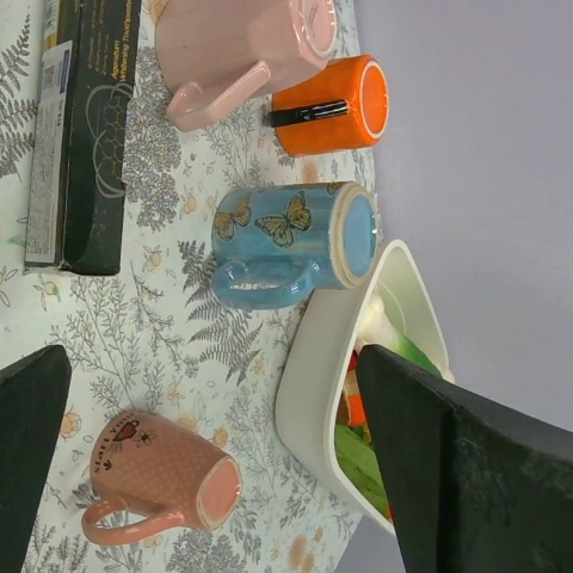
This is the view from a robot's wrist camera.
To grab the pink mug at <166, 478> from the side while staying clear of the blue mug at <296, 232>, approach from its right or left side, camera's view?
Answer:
Left.
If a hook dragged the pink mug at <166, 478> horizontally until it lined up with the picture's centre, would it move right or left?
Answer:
Right.
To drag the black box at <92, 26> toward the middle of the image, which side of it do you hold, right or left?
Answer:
Right.
